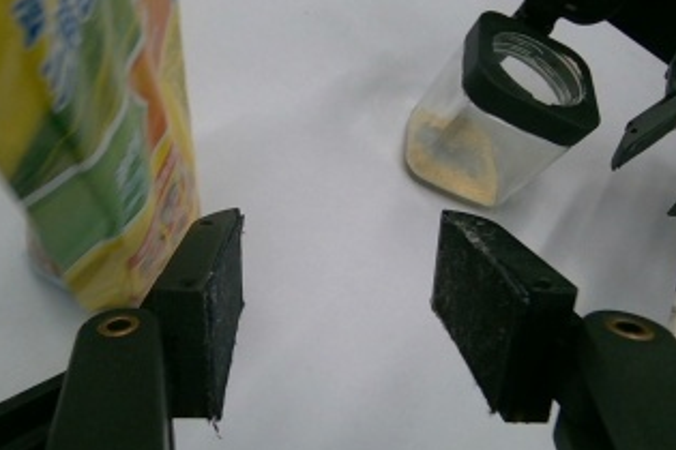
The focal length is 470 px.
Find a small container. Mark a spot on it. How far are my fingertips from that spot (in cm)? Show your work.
Where the fingertips would meet: at (335, 248), depth ≈ 11.2 cm
Small container: at (503, 114), depth ≈ 23.4 cm
Ahead = object depth - fingertip depth = 23.4 - 11.2 = 12.2 cm
Right of the fingertips ≈ 9.6 cm
Down from the fingertips ≈ -6.6 cm
Straight-line distance = √(ahead² + right² + down²) = √(12.2² + 9.6² + (-6.6)²) = 16.9 cm
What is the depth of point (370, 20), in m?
0.37
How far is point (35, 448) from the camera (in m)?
0.06
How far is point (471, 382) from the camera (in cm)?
23.7
